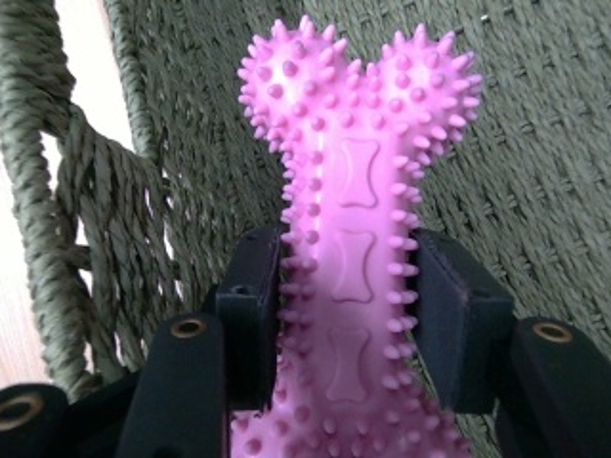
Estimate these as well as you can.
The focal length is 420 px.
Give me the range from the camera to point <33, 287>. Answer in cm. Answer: Close to 7.4 centimeters.
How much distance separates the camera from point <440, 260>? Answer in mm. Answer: Looks like 81 millimeters.
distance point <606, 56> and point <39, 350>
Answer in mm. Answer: About 297 millimeters, straight-line.
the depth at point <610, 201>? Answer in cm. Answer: 16.0 centimeters from the camera.
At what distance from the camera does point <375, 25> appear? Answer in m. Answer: The camera is 0.187 meters from point <375, 25>.
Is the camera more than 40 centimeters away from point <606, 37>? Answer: No.
